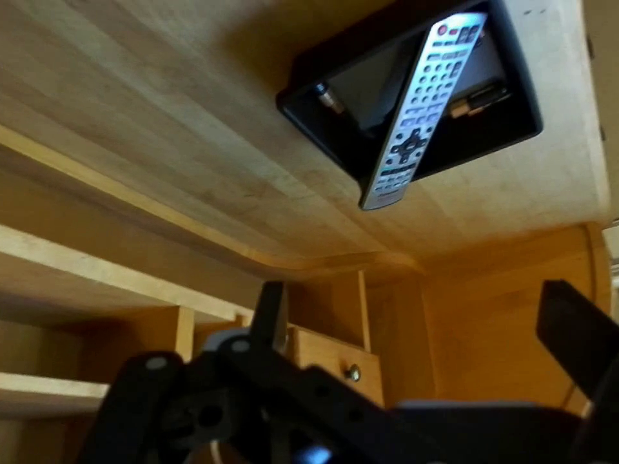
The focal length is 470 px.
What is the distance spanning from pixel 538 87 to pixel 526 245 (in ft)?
1.185

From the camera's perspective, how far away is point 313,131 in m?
0.375

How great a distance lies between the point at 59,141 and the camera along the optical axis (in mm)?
432

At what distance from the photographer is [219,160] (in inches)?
19.18

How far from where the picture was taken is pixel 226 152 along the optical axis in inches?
18.69

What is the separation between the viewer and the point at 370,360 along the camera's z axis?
67.5 centimetres

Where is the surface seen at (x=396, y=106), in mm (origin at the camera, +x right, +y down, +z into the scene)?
(67, -98, 365)

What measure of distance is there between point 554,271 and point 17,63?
2.296ft

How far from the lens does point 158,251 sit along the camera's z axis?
1.908 feet

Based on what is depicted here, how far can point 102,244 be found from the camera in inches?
20.33

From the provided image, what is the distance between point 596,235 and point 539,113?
0.401 m

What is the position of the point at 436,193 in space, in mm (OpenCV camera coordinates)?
(158, -48, 582)

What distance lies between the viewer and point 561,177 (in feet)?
1.854

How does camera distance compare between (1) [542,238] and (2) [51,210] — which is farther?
(1) [542,238]

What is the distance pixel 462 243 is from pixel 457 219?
0.085 meters

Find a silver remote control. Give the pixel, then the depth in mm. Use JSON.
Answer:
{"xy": [426, 110], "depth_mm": 373}

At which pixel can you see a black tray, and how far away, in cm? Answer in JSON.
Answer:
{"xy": [313, 73], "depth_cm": 33.9}

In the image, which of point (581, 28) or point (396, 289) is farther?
point (396, 289)

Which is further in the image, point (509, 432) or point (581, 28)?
point (581, 28)
